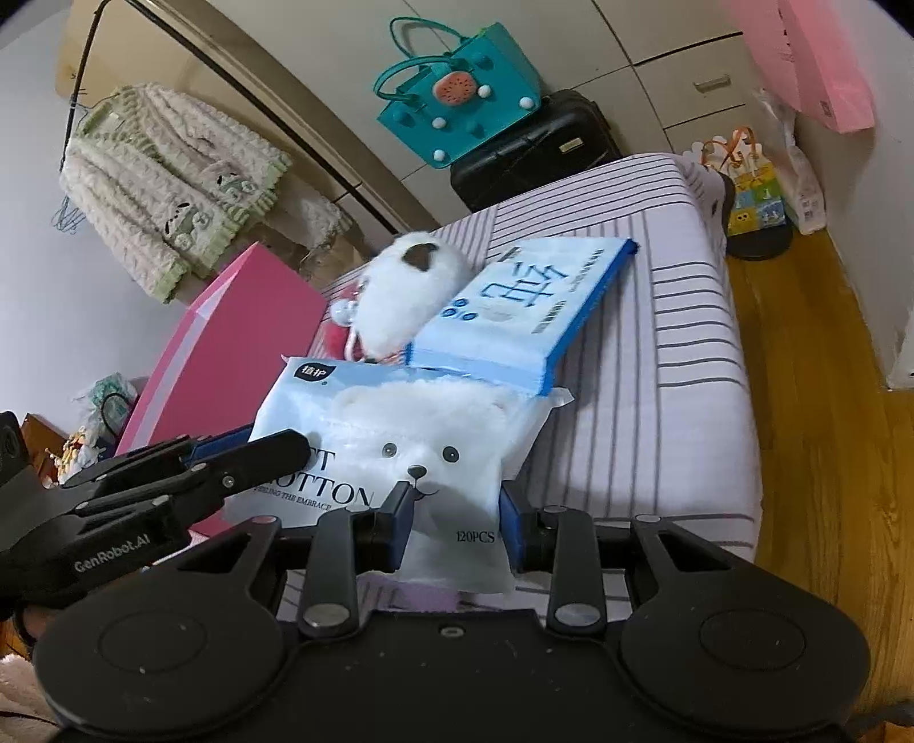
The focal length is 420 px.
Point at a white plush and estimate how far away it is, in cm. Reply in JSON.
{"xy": [401, 295], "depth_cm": 23.8}
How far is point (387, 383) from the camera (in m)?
0.17
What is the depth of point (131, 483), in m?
0.16
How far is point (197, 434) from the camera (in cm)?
30.4
